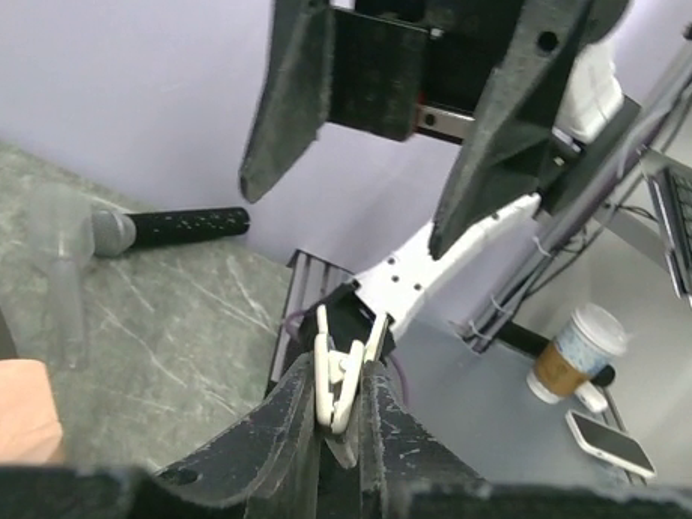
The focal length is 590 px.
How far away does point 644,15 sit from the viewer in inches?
27.66

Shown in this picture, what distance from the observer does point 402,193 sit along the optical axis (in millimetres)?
811

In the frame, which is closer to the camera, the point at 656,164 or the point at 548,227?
the point at 656,164

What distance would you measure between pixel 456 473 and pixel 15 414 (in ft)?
0.98

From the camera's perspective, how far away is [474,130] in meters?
0.20

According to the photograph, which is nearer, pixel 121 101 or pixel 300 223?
pixel 121 101

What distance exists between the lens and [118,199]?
30.48 inches

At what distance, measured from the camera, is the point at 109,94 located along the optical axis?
2.476 ft

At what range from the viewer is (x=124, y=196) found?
0.79 m

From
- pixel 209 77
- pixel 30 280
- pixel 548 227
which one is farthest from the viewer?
pixel 548 227

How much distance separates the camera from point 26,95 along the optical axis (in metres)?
0.76

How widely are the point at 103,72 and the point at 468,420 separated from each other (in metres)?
0.63

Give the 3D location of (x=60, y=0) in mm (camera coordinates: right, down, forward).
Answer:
(-326, -295, 703)

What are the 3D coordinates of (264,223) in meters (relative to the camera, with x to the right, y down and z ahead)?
(-0.115, -0.050, 0.841)

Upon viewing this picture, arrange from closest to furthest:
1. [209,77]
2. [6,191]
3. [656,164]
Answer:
1. [656,164]
2. [6,191]
3. [209,77]

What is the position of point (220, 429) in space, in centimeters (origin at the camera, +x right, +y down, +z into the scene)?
(-11.9, 16.1, 55.1)

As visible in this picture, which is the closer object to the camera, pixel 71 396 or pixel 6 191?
pixel 71 396

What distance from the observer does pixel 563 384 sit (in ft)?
2.76

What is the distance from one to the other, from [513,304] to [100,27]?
644 millimetres

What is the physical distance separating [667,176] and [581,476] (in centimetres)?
40.2

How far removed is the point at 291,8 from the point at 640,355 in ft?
3.30

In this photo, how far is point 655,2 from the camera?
2.281 ft

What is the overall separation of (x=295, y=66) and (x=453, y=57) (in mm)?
70
